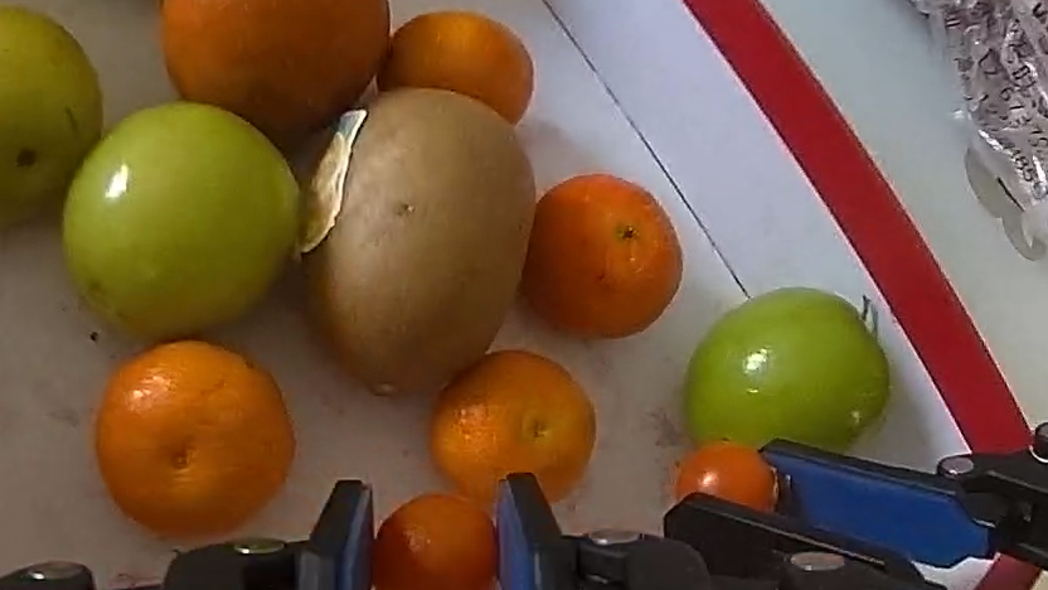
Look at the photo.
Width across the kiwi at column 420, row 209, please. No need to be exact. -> around 5cm
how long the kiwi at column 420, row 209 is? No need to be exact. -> around 7cm
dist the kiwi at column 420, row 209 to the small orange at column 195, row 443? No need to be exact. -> around 7cm
